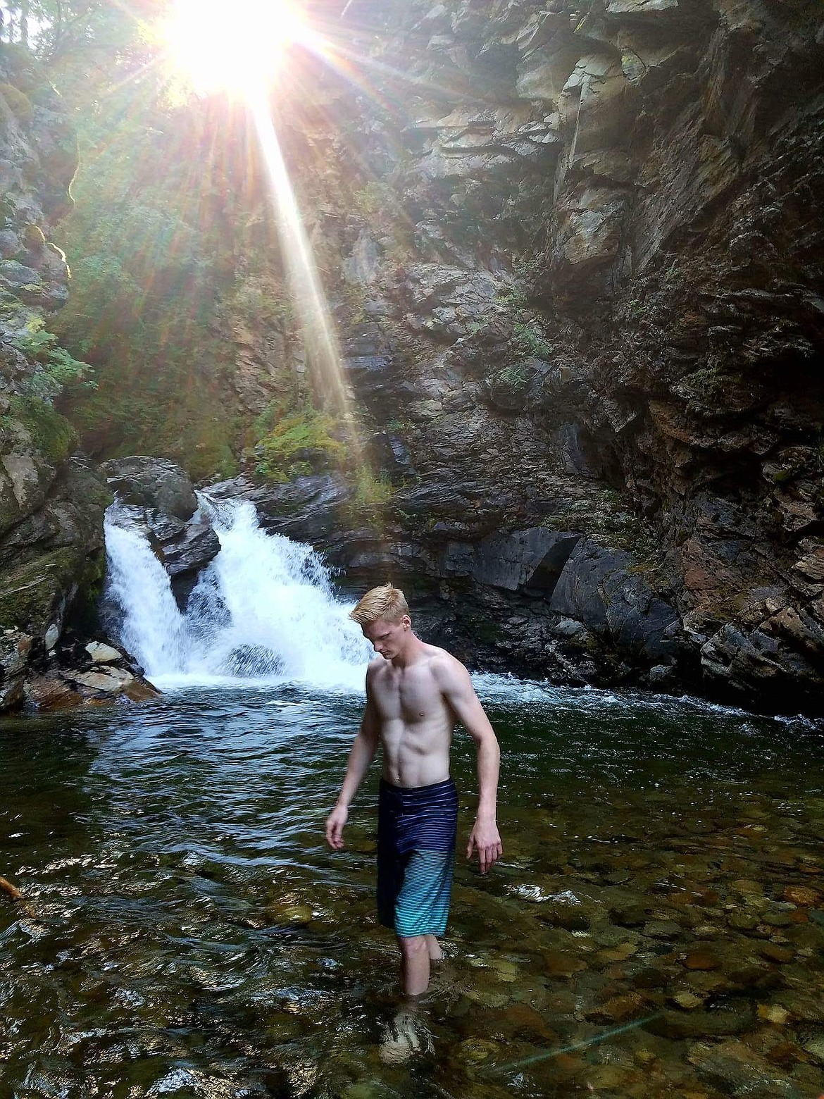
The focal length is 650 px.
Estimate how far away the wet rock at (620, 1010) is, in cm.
323.0
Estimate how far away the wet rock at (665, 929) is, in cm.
399.4
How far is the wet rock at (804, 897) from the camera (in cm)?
439.1
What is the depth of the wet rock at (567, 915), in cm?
420.7
